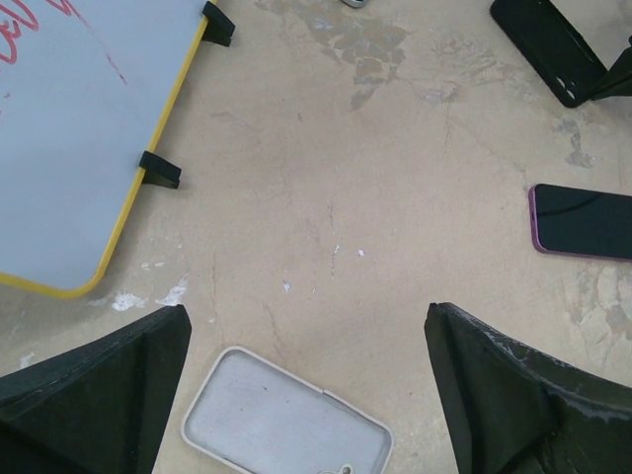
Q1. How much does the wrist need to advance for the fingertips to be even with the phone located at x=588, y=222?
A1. 21.6 cm.

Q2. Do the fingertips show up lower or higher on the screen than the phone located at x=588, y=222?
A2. Lower.

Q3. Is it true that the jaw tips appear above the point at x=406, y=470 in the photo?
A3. Yes.

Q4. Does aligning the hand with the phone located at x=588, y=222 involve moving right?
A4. Yes.

